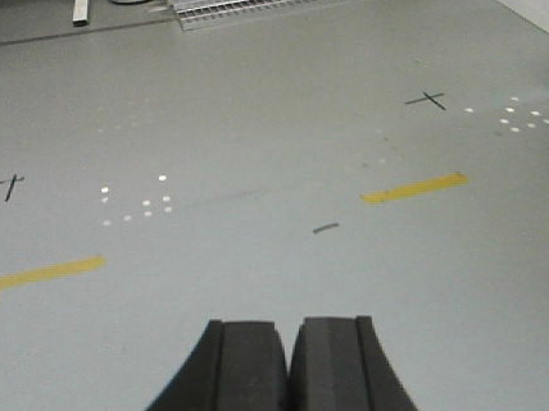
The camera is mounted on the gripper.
Any idea how far the spot at pixel (482,159) is from the spot at pixel (12,190) in m? Return JSON.
Answer: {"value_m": 1.33}
Which object, the spot at pixel (12,190) or the spot at pixel (399,48), has more distance to the camera? Return JSON.
Answer: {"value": "spot at pixel (399,48)"}
What is the range offset of the spot at pixel (531,71) behind the spot at pixel (482,159) in m? Return JSON.
Answer: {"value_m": 0.39}
Compute the depth of the spot at pixel (90,32) in camera coordinates. Answer in m. Return JSON.
Answer: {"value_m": 2.80}
